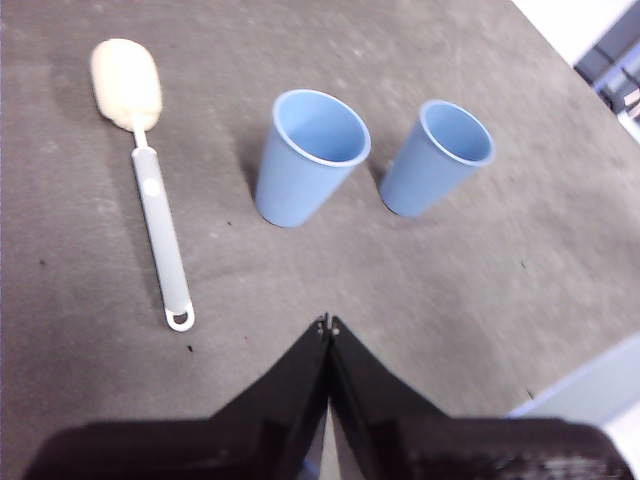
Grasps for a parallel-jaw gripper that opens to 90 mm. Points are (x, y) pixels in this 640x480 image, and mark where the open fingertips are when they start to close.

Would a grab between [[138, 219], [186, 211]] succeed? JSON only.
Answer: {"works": false, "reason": "off_balance"}

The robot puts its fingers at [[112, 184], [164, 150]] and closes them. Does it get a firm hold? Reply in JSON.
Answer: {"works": true}

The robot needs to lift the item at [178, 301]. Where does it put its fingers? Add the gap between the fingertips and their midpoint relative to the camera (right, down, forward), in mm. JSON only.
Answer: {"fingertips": [[123, 141], [157, 139]], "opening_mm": 29, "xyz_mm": [-166, -89, 407]}

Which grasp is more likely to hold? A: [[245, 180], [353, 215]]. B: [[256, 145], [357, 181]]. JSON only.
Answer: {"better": "B", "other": "slips"}

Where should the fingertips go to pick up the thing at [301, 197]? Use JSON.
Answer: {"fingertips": [[259, 135], [358, 165]]}

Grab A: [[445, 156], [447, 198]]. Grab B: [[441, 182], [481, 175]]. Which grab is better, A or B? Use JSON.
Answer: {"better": "A", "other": "slips"}

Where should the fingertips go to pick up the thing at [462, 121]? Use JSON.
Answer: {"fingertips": [[407, 121], [478, 177]]}

